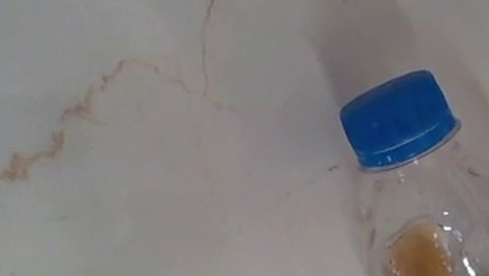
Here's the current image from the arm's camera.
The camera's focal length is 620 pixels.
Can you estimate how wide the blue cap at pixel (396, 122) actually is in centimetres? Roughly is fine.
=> 3 centimeters
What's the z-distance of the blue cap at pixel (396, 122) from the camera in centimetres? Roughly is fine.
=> 17 centimeters
